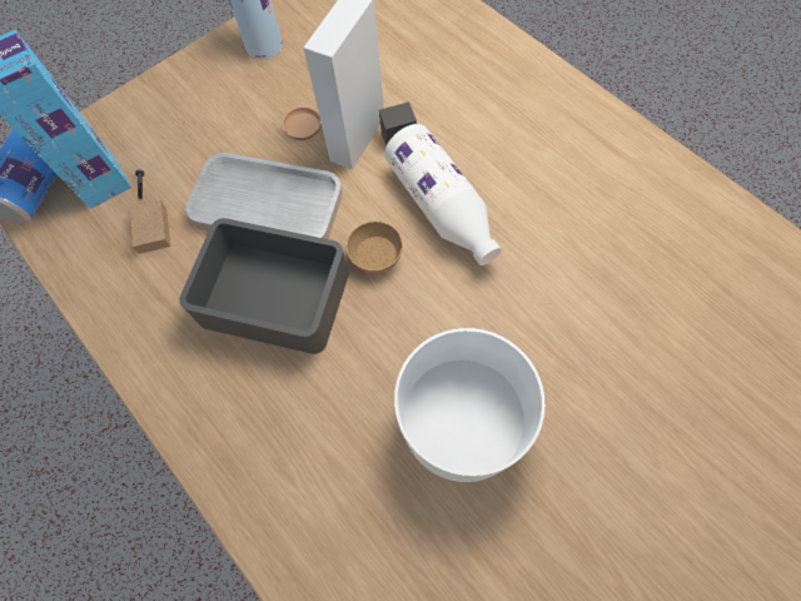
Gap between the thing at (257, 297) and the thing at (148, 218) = 2.7in
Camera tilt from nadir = 24 deg
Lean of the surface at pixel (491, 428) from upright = 90 deg
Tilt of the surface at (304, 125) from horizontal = 1 deg
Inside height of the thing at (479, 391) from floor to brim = 3.2in
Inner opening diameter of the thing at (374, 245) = 2.5in
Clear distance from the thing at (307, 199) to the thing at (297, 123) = 1.9in
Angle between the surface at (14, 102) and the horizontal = 90 deg
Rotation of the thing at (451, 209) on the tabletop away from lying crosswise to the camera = 59 deg
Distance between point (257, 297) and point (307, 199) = 5.7in
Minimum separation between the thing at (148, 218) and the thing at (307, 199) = 1.2in
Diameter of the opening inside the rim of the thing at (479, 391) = 5.3in
